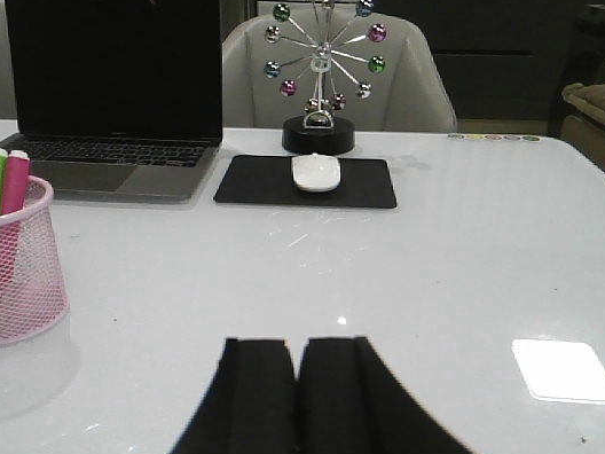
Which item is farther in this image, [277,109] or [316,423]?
[277,109]

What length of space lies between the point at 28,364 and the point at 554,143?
761 millimetres

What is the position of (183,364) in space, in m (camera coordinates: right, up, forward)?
(-0.082, -0.094, 0.387)

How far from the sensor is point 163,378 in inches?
14.71

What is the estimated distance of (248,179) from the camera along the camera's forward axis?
0.695 meters

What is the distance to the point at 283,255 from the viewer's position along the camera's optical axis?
0.528 metres

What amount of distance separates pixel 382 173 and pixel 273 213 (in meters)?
0.184

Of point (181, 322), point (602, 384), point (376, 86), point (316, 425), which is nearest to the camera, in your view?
point (316, 425)

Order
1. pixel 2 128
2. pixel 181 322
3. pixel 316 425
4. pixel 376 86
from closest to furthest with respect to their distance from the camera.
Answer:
pixel 316 425 → pixel 181 322 → pixel 2 128 → pixel 376 86

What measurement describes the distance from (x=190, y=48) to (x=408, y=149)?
0.336 m

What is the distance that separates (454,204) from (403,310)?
23.1cm

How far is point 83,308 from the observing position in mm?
443

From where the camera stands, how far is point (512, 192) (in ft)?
2.224

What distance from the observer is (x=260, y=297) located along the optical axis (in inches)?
18.25

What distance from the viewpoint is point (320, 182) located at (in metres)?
0.648

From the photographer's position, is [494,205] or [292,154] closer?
[494,205]

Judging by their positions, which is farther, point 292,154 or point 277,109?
point 277,109

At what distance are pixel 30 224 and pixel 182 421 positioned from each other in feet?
0.560

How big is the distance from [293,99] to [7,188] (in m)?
0.697

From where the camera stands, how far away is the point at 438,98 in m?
0.944

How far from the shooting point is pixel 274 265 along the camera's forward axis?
510mm

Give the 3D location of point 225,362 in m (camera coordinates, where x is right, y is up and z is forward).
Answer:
(-0.014, -0.025, 0.105)

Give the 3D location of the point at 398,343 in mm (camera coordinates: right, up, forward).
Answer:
(70, -85, 414)
